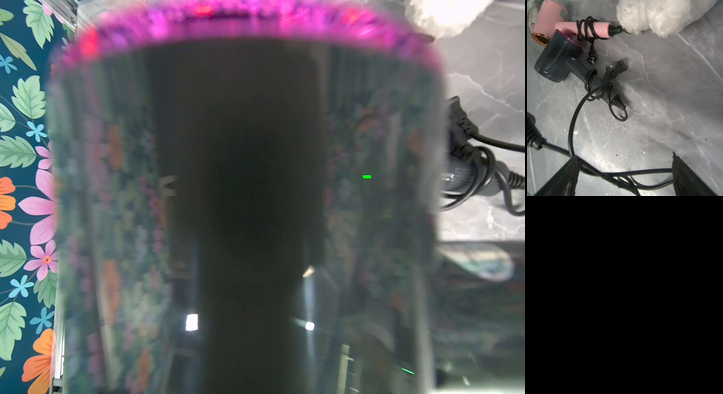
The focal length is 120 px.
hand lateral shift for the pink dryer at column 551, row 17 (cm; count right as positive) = -19.8
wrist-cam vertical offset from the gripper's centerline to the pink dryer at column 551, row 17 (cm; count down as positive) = -12.4
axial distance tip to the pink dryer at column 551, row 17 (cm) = 32.1
